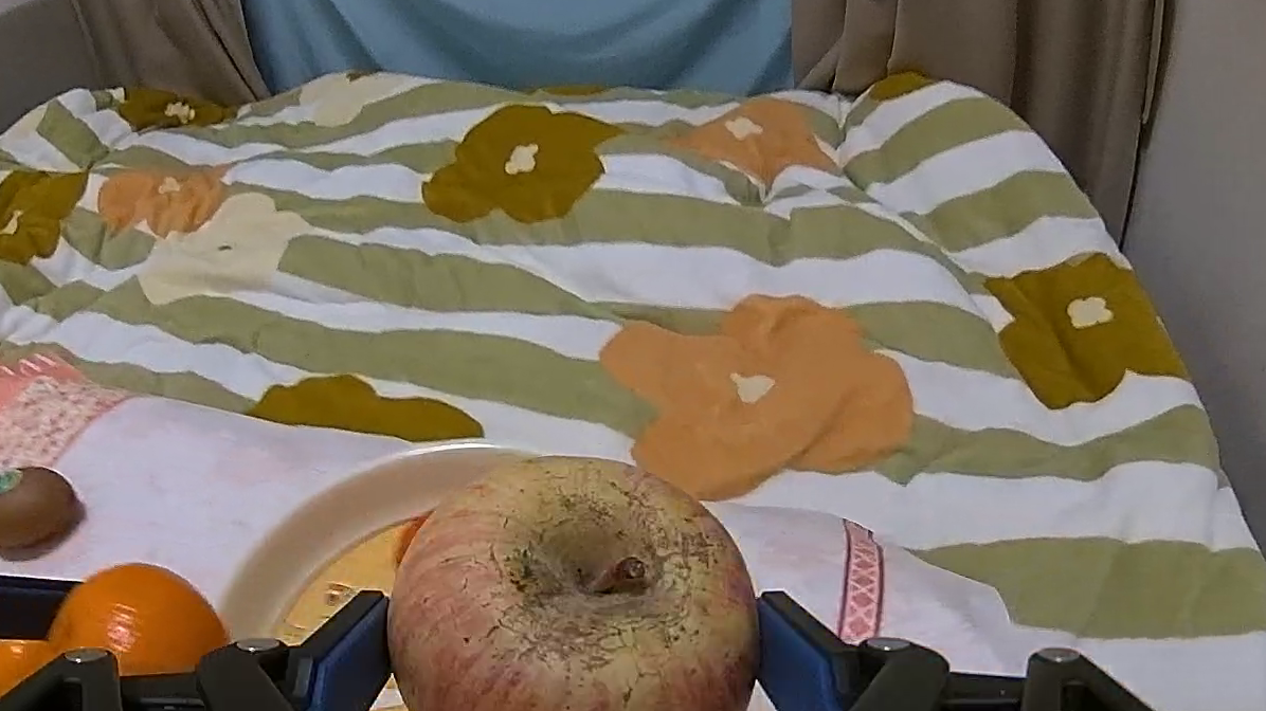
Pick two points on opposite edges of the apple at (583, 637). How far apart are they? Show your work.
Physical size ≈ 5.8 cm
Opposite edges: (389, 637), (758, 637)
Apparent size = 758 - 389 = 369 px
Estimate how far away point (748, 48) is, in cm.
130.9
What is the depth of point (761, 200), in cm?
86.1
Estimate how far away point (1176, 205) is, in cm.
89.7
